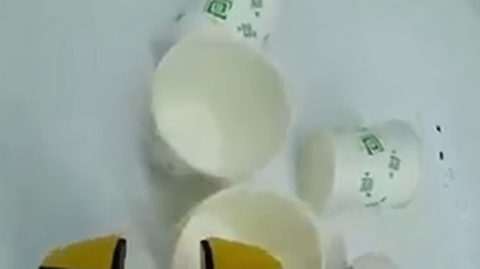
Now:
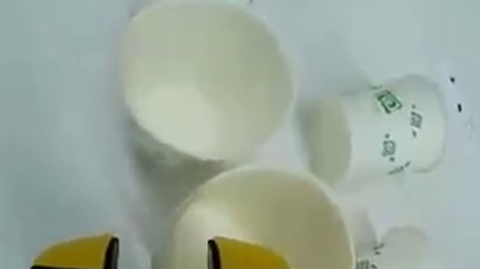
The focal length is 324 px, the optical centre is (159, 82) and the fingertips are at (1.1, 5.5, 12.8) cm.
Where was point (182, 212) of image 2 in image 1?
[186, 222]
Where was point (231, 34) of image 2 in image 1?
[246, 73]
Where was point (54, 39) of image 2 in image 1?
[82, 47]
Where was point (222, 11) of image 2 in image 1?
[241, 54]
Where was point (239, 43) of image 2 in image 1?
[252, 82]
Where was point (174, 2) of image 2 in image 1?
[201, 37]
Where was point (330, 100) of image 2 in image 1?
[322, 135]
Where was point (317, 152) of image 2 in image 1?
[304, 180]
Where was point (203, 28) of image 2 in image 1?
[224, 66]
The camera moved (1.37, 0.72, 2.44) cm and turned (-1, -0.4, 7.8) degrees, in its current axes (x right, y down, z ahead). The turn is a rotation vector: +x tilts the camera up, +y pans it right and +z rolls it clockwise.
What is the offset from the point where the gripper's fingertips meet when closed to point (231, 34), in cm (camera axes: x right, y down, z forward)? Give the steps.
Match in image 1: (246, 73)
Lens distortion: small
With the camera's turn undone = (246, 73) rotated by (1, 0.4, -7.8) degrees = (246, 55)
Disparity in y = 55 − 34 = 21 px
Pixels from centre = 55 − 82 = -27 px
Depth = (focal length × move down − pixels from centre × move ahead) / disparity = (324 × 0.72 − (-27) × 2.44) / 21 = (233.28 − (-65.88)) / 21 = 299.16 / 21 = 14.2 cm
Right of the camera = (x − centre x) × depth / focal length = (231 − 159) × 14.2 / 324 = 3.2 cm
Down from the camera = (y − centre y) × depth / focal length = (34 − 82) × 14.2 / 324 = -2.1 cm
Offset = (right, down, depth) − fingertips = (3.2, -2.1, 14.2) − (1.1, 5.5, 12.8) = (2.1, -7.6, 1.4) cm
Between the fingers? no
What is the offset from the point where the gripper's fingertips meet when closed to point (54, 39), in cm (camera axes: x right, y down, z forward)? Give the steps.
Match in image 1: (82, 47)
Lens distortion: too large to triangulate
Depth by eye ≈ 21.7 cm
Right of the camera ≈ -7.3 cm
Down from the camera ≈ -3.0 cm
Offset = (right, down, depth) − fingertips = (-7.3, -3.0, 21.7) − (1.1, 5.5, 12.8) = (-8.4, -8.5, 8.9) cm
Between the fingers? no
